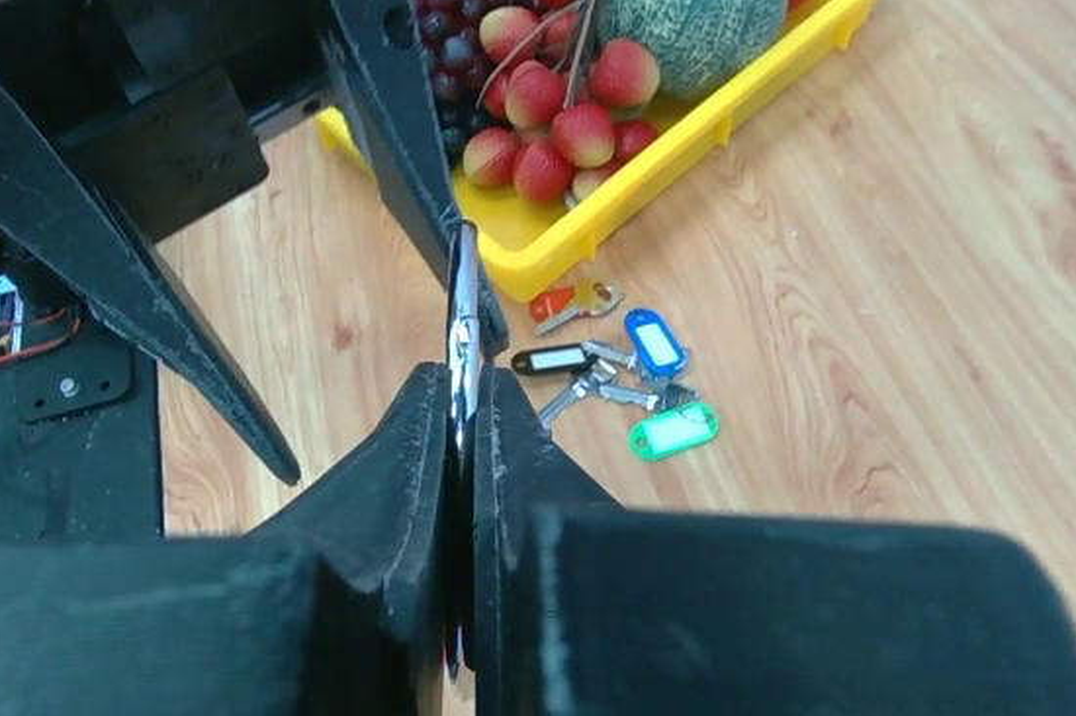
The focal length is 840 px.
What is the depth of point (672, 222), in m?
0.524
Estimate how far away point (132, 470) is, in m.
0.471
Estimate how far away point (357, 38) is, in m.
0.172
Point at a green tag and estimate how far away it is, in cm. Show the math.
Pixel: (673, 431)
Edges: (631, 447), (715, 416)
Size in pixels = √((715 - 631)² + (447 - 416)²) = 90 px
Physical size ≈ 4.8 cm
Depth = focal length × physical size / size in pixels = 840 × 4.8 / 90 = 44.8 cm
